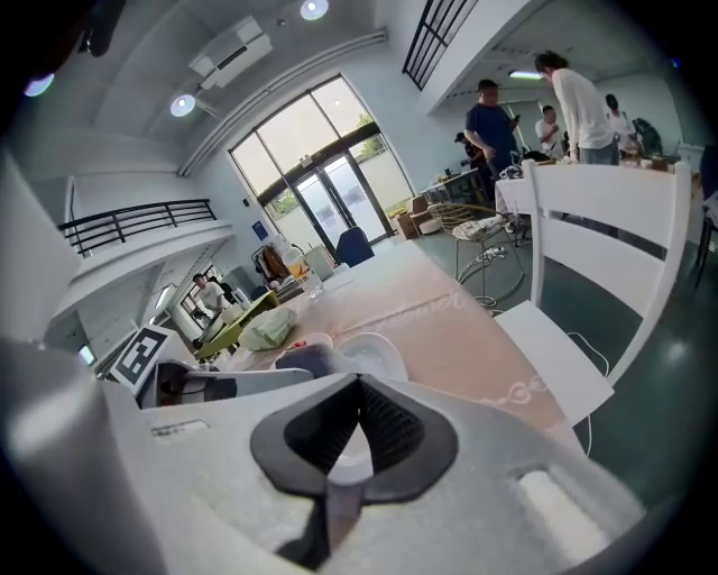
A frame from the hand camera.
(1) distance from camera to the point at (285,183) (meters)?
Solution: roughly 3.62 metres
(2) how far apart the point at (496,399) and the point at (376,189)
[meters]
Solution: roughly 4.46 metres
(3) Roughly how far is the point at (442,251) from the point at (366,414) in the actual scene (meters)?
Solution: roughly 2.37 metres
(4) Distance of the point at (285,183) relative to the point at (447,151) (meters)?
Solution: roughly 3.90 metres
